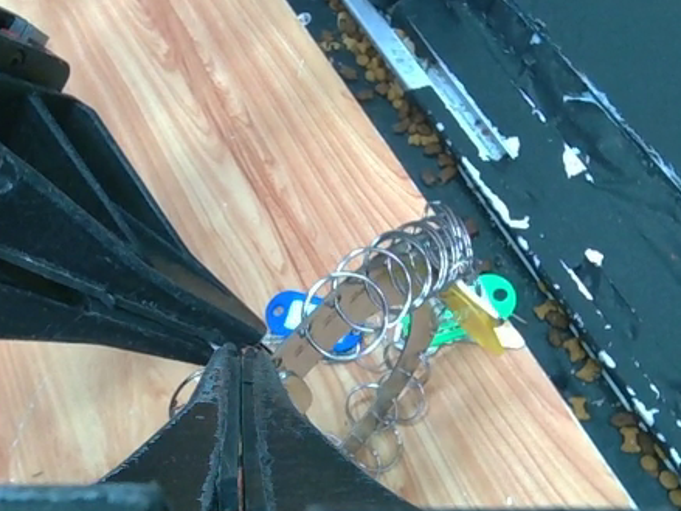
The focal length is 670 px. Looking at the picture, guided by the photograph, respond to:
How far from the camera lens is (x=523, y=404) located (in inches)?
11.00

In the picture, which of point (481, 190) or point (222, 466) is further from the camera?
point (481, 190)

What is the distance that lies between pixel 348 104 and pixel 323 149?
0.03 m

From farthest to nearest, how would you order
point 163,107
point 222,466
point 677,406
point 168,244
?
point 163,107 → point 677,406 → point 168,244 → point 222,466

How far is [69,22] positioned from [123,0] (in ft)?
0.14

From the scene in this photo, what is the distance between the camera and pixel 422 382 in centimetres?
29.1

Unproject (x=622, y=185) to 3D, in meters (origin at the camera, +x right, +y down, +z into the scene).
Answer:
(0.116, -0.029, 0.298)

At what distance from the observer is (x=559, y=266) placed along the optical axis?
0.29 meters

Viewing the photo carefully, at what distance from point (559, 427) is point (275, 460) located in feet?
0.70

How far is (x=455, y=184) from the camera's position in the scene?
1.120 feet

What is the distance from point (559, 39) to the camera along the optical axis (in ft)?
1.07

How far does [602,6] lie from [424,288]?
7.97 inches

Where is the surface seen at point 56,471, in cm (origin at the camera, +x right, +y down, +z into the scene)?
(-14.7, 11.2, 32.6)

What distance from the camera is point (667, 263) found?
0.28 metres

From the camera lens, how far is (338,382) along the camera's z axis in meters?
0.30

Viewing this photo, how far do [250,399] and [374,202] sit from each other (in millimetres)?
222

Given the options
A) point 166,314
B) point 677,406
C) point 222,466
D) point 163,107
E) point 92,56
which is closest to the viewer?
point 222,466

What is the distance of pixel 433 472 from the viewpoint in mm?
279

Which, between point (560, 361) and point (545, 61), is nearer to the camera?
point (560, 361)

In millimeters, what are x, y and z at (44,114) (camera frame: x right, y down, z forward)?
(-67, -32, 147)

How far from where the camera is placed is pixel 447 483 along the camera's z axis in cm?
27.6

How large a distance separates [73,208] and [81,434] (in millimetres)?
244

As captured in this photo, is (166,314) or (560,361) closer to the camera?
(166,314)
